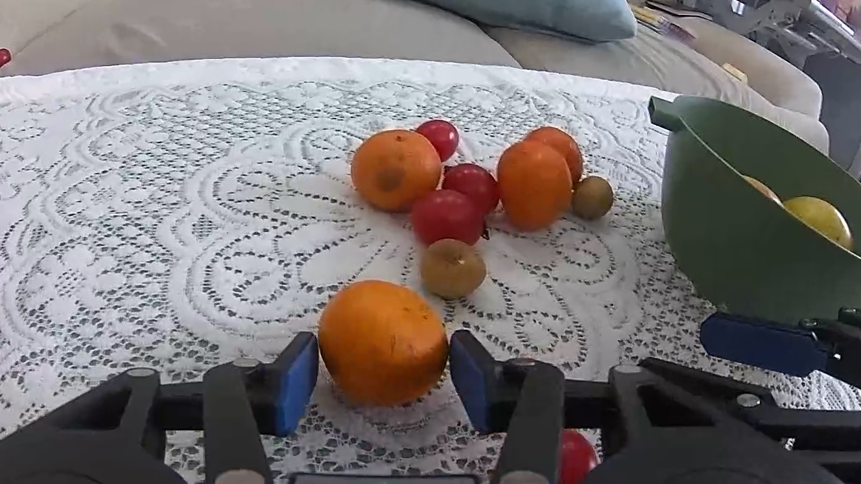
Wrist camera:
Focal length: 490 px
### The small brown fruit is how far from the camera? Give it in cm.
20.2

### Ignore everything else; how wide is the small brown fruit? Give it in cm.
2.9

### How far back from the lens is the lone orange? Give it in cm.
13.7

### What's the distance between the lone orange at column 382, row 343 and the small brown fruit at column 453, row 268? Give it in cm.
7.3

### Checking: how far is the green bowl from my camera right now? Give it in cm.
18.3

